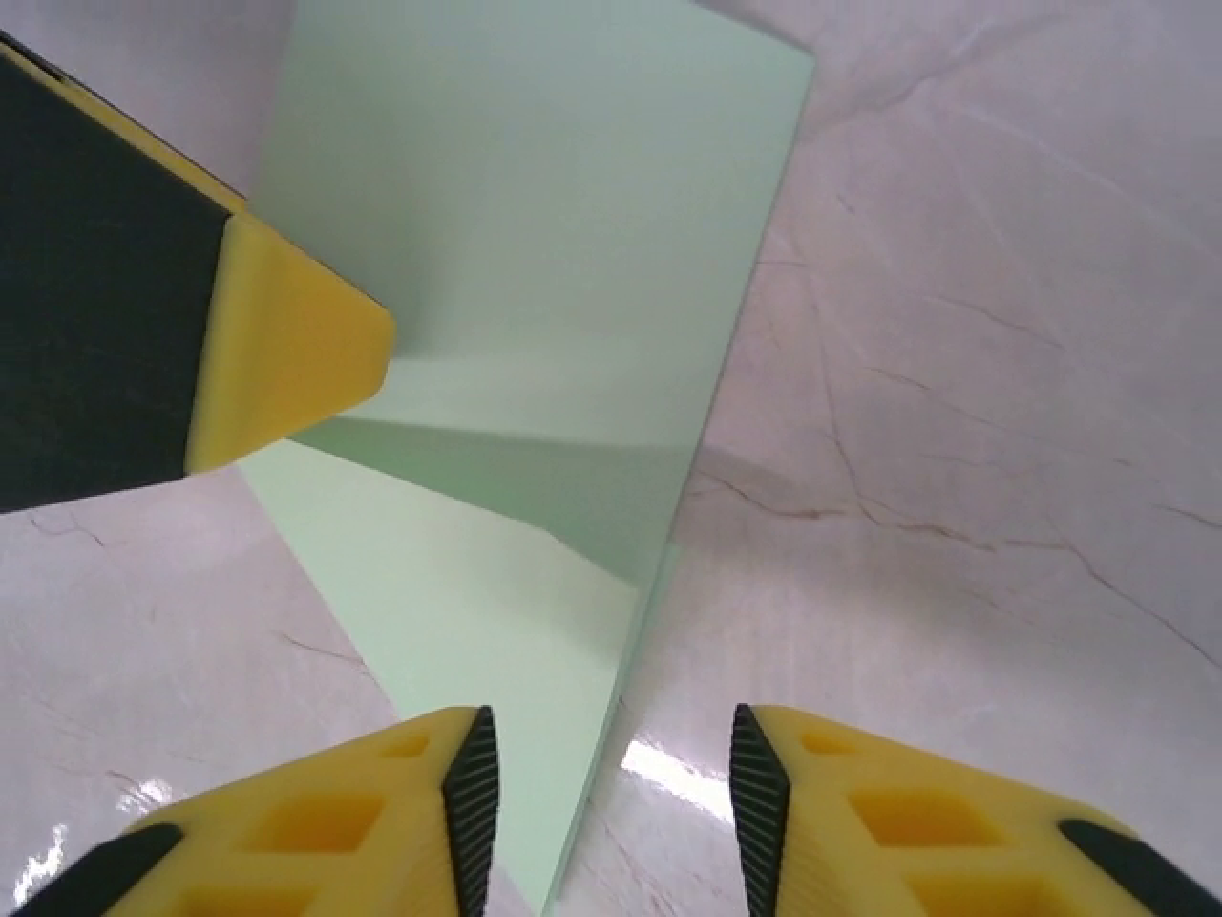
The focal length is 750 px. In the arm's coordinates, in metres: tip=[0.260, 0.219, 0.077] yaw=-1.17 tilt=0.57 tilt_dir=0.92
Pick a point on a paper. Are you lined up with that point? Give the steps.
Paper: at (541, 176)
Where the gripper would land: (710, 636)
Error right in the image ≈ -0.035 m
Error up in the image ≈ 0.100 m
Image right, in the arm's axes = (cos(yaw), sin(yaw)) = (cos(-1.17), sin(-1.17)) = (0.390, -0.921)
Image up, in the arm's axes = (-sin(yaw), cos(yaw)) = (0.921, 0.390)
Move = error right × image right + error up × image up = -0.035 × (0.390, -0.921) + 0.100 × (0.921, 0.390) = (0.078, 0.071) m
Goal = tip + move = (0.260, 0.219) + (0.078, 0.071) = (0.338, 0.290) m
Length of the move = √(0.078² + 0.071²) = 0.105 m
Lined up (within 0.02 m)? 0.105 ≥ 0.02, so no
